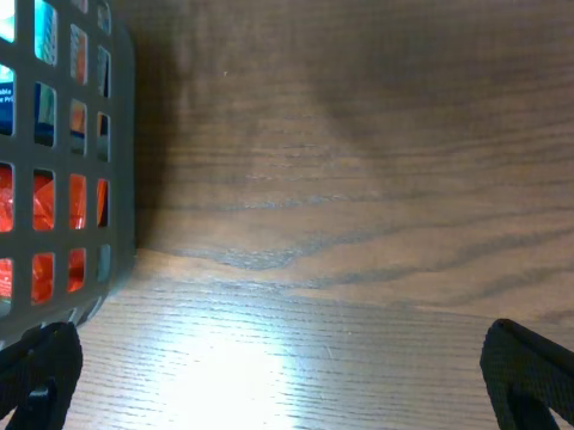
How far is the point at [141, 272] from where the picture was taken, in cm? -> 25.7 cm
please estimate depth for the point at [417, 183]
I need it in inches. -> 8.9 in
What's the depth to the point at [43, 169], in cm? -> 16.0 cm
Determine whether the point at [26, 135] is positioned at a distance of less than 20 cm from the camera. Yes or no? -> yes
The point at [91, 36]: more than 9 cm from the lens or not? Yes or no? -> yes
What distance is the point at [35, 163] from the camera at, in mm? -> 155 mm
